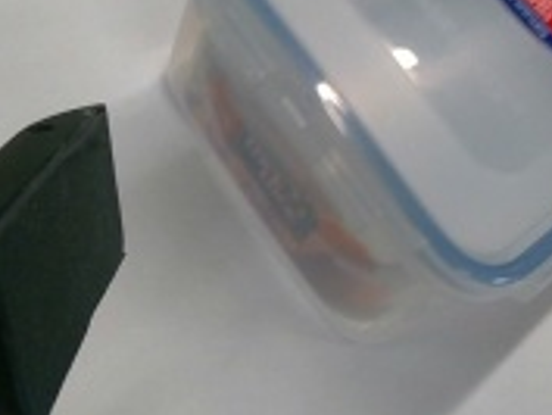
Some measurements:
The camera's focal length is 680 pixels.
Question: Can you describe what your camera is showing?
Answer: A clear plastic container with a blue-edged lid and something orange-red inside sits on a white surface, with a dark gripper finger at the left.

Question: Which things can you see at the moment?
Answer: clear plastic container, dark gripper finger, white surface

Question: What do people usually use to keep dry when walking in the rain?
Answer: an umbrella or raincoat

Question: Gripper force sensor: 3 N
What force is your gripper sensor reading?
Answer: The gripper force sensor reads 3 N.

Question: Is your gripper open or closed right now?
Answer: I can't tell for sure, because only one part of the gripper is in view.

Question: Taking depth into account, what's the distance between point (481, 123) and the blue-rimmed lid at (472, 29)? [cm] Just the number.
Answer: 3.0

